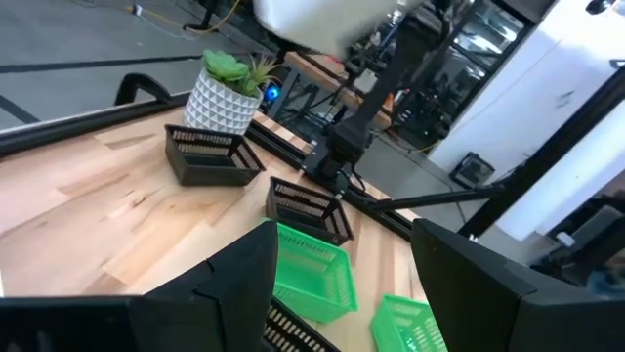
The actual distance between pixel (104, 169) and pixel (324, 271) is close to 36.4 centimetres.
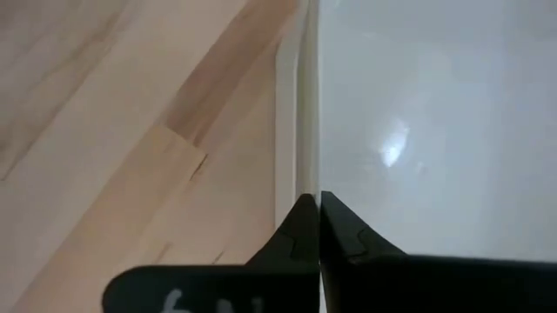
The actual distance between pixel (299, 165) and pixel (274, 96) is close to 5.2 centimetres.
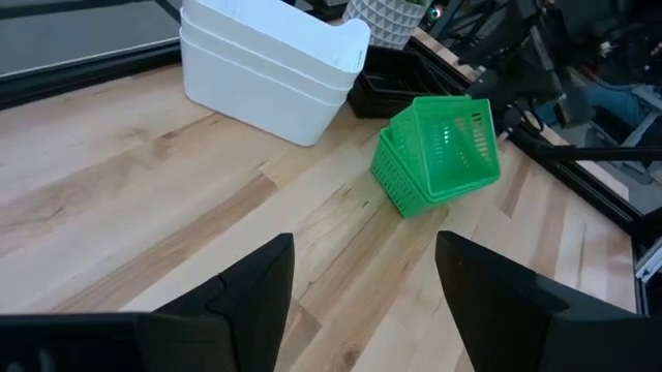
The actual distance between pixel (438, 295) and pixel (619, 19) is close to 32.6 centimetres.
